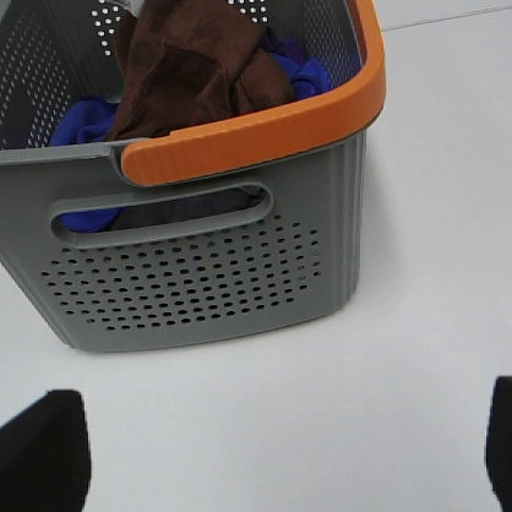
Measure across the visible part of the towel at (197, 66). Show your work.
Real size ≈ 14.2 cm
Endpoints: (121, 70), (275, 62)
Size in pixels = √((275 − 121)² + (70 − 62)²) = 154 px
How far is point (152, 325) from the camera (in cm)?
41.2
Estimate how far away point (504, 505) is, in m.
0.12
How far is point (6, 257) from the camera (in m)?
0.36
